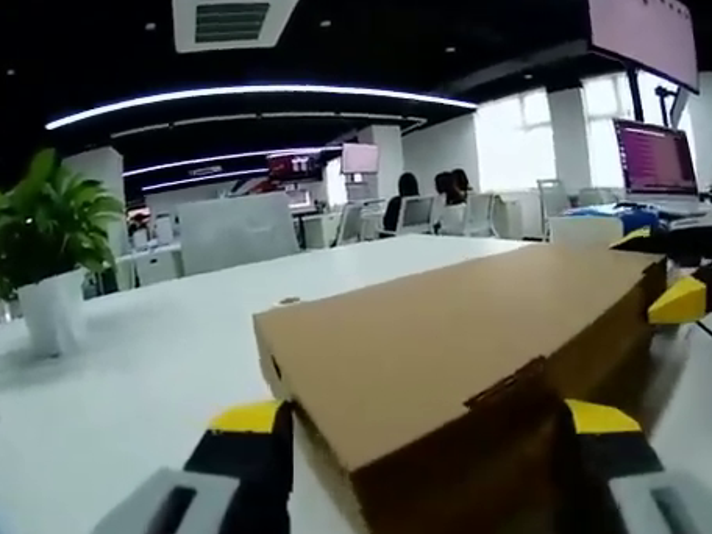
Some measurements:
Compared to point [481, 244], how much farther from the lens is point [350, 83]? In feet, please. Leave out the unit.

10

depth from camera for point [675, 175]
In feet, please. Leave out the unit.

2

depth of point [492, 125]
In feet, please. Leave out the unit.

16

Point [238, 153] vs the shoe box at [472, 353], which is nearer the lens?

shoe box at [472, 353]

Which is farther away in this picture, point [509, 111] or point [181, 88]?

point [509, 111]

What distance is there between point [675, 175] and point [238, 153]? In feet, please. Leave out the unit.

21

